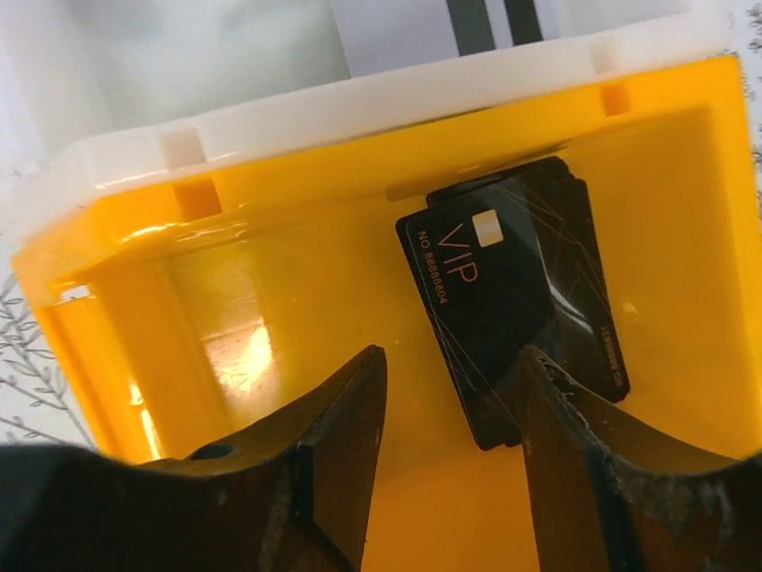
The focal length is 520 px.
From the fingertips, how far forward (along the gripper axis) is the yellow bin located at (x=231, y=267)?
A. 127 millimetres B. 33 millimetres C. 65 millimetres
B
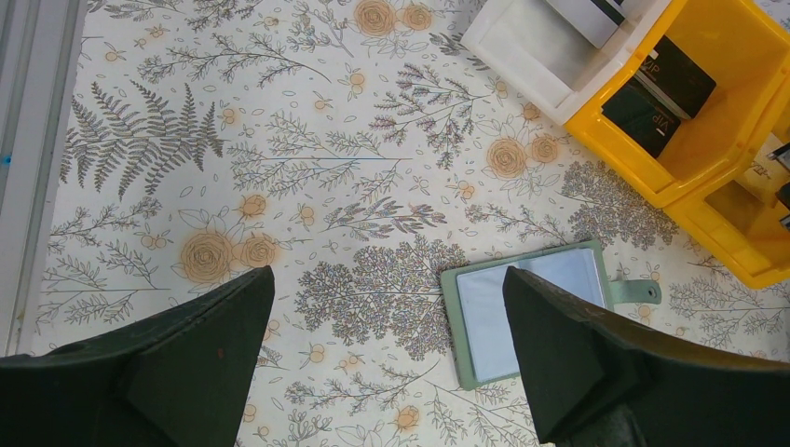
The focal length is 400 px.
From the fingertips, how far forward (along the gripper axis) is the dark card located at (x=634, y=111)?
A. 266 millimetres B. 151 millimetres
A
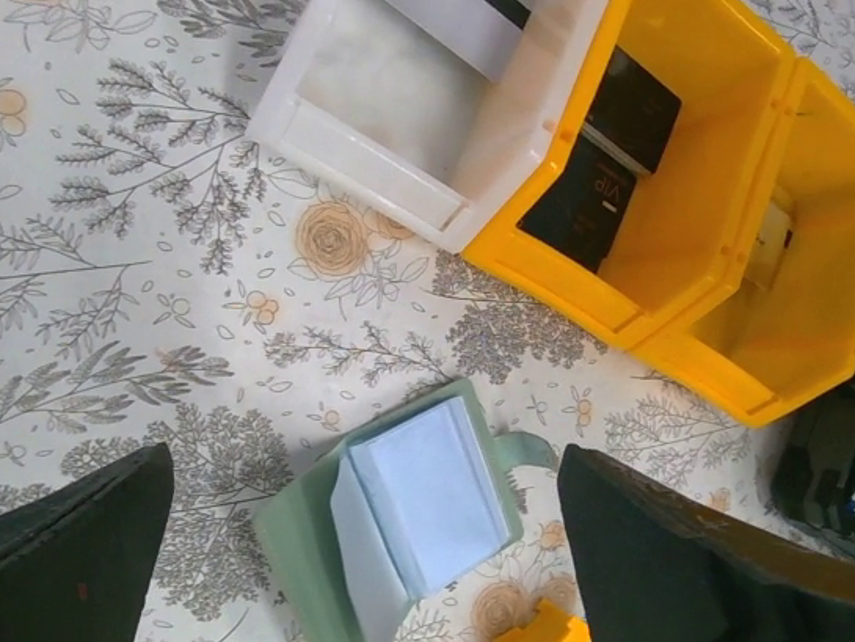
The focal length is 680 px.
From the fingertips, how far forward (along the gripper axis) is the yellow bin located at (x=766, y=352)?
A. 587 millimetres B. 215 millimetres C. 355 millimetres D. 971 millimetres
B
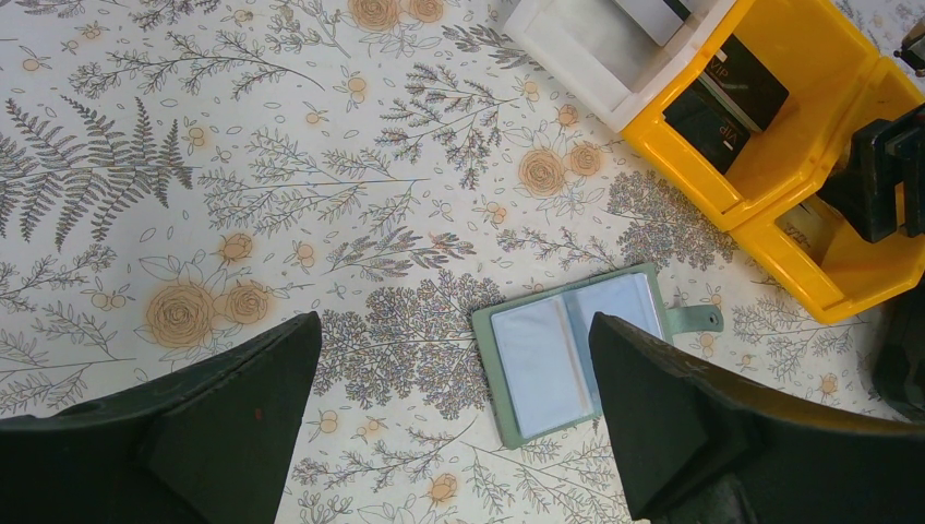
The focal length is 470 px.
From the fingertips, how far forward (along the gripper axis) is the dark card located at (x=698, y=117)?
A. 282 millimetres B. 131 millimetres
A
